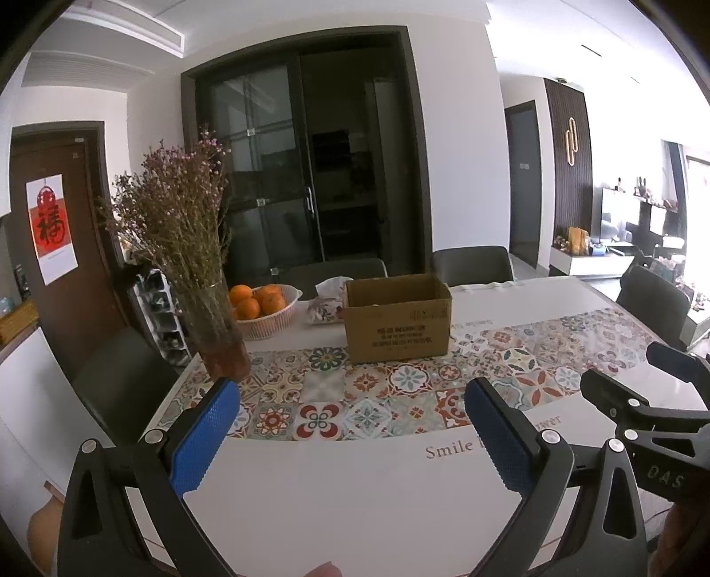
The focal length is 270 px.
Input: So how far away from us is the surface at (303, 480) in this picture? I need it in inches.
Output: 14.4 in
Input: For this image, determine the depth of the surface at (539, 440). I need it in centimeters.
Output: 6.4 cm
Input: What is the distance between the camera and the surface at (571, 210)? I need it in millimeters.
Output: 2217 mm
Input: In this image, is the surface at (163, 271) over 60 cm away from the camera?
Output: no
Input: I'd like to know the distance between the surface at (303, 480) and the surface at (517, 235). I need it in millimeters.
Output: 3962 mm
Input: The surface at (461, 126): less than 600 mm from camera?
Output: no
